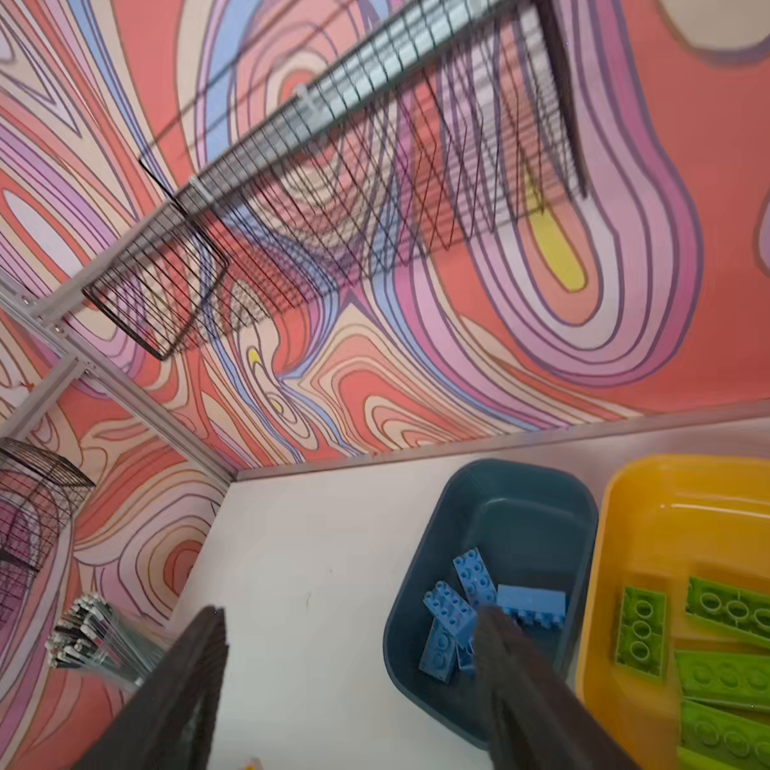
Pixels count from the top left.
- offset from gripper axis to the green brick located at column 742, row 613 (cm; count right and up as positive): (31.8, -21.6)
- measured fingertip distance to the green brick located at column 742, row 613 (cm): 41.7
